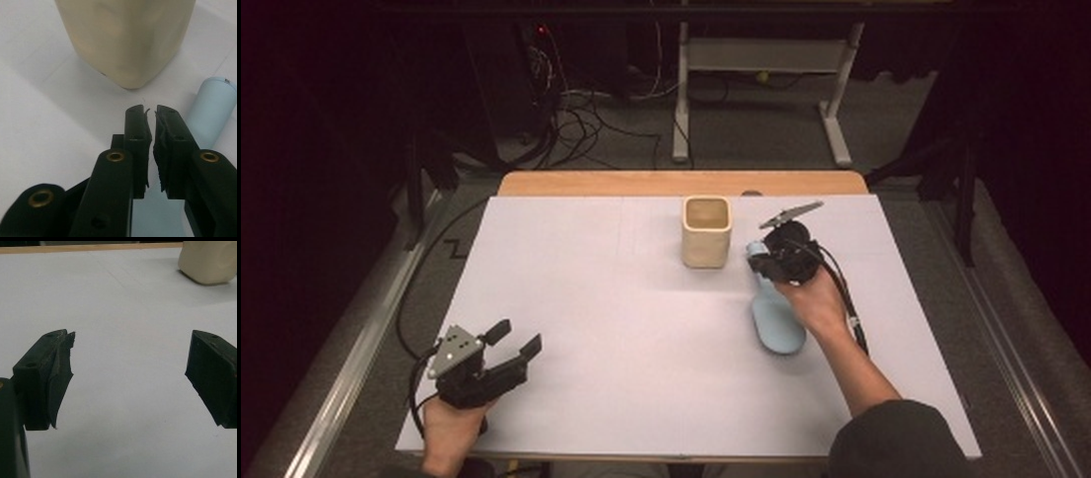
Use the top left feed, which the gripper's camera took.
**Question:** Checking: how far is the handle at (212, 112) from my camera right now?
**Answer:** Looking through the camera, the handle at (212, 112) is about 15 centimeters away.

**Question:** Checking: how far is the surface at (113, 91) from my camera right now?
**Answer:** Looking through the camera, the surface at (113, 91) is about 19 centimeters away.

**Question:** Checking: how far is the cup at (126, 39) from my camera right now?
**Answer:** Looking through the camera, the cup at (126, 39) is about 12 centimeters away.

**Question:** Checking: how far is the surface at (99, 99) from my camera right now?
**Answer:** Looking through the camera, the surface at (99, 99) is about 19 centimeters away.

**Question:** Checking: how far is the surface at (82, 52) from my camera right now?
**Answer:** Looking through the camera, the surface at (82, 52) is about 18 centimeters away.

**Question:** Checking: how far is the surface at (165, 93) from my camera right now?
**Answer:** Looking through the camera, the surface at (165, 93) is about 18 centimeters away.

